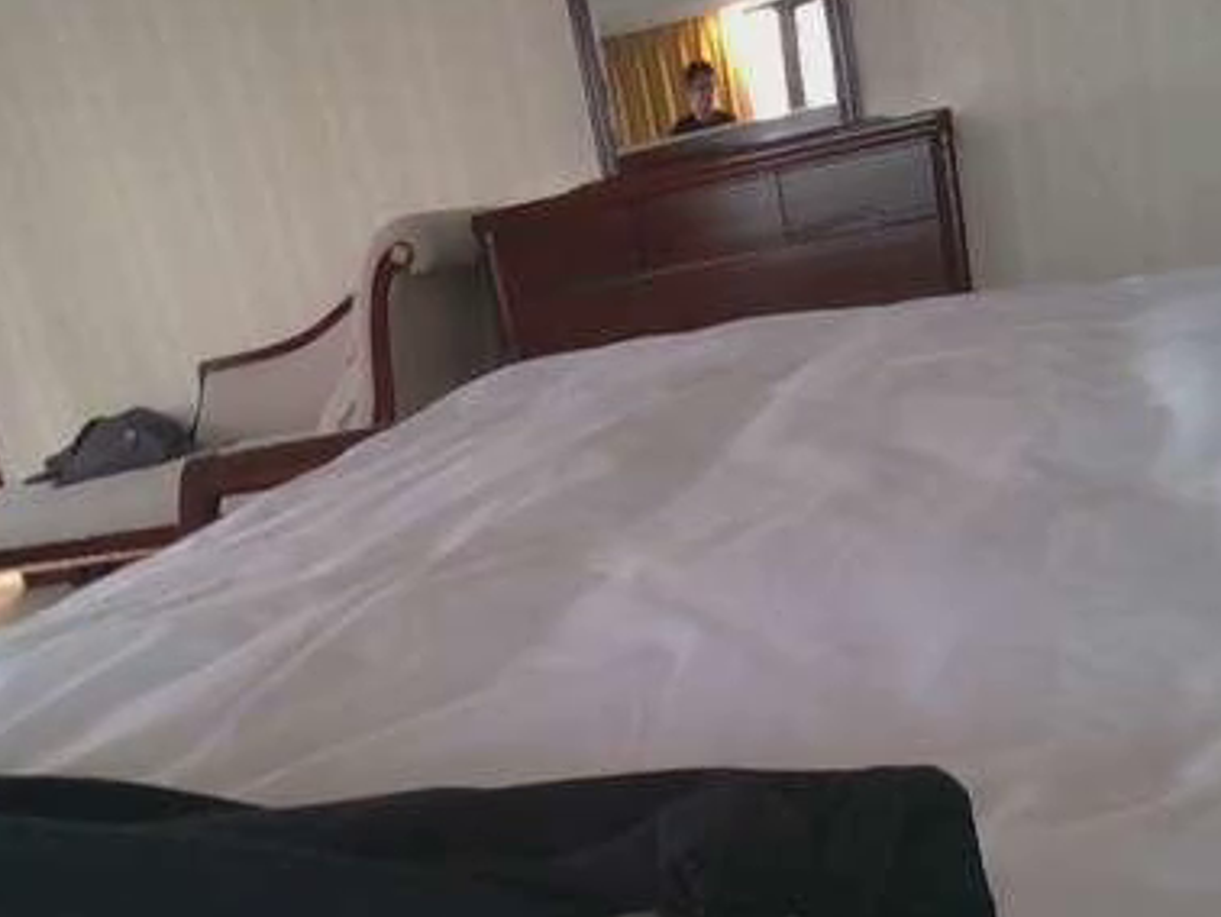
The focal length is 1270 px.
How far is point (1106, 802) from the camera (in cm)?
35.2
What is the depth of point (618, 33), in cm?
329.1
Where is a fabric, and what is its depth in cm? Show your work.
Position in the image: (647, 62)
Endpoints: (665, 27), (684, 115)
Span in the image = sqrt((684 - 665)^2 + (115 - 27)^2) = 90 px
Actual span: about 22.4 cm
Distance from the camera = focal length * actual span / span in the image = 1270 * 22.4 / 90 = 316.1 cm
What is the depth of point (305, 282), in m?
3.81
